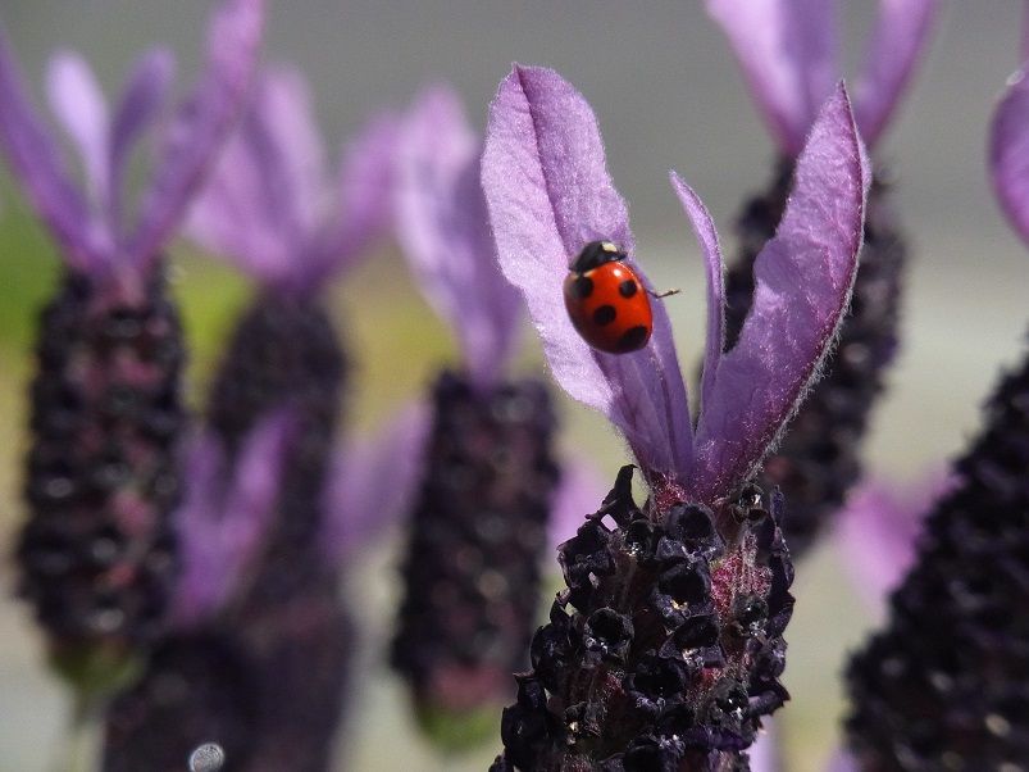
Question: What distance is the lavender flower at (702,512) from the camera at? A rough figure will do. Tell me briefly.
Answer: About 13 cm from the camera.

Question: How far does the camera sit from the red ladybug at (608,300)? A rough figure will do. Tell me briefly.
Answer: About 13 cm.

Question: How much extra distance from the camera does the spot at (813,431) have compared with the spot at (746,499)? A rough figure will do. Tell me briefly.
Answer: About 6 cm.

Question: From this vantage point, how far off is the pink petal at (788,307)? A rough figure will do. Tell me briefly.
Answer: About 13 cm from the camera.

